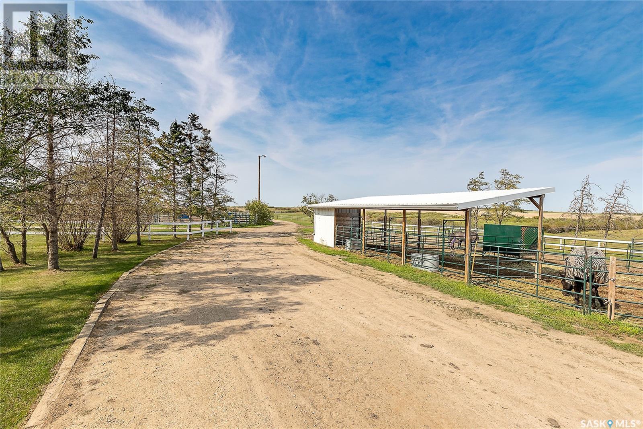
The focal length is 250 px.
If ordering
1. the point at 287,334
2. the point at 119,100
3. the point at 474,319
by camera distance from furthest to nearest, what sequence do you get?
the point at 119,100 → the point at 474,319 → the point at 287,334

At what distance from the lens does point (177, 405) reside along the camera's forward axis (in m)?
2.98

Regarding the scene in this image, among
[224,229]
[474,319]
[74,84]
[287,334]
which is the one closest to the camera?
[287,334]

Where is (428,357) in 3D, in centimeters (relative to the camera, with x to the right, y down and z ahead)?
(175, 235, 418)

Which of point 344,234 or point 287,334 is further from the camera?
point 344,234

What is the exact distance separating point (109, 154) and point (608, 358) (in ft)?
55.4

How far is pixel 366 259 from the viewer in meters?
12.9

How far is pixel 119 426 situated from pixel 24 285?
7.26 m

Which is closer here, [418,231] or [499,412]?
[499,412]

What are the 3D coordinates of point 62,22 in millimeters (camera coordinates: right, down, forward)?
(-7921, -5869, 7773)

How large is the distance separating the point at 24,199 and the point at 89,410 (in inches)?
275

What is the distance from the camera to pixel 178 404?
3006mm

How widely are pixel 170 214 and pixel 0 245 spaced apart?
11.1 meters

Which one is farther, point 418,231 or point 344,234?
point 344,234

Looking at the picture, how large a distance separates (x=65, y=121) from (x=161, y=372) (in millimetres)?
8025

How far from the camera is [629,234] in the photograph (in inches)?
878

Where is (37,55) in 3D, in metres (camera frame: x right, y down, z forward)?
(-7.70, -4.30, 6.88)

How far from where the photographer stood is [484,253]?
28.8ft

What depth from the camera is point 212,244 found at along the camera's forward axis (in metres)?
17.2

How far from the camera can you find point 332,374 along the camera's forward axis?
12.0 feet

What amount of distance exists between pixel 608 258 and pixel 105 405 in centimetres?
1029

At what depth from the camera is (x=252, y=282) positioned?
27.0 feet

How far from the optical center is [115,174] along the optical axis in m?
12.0
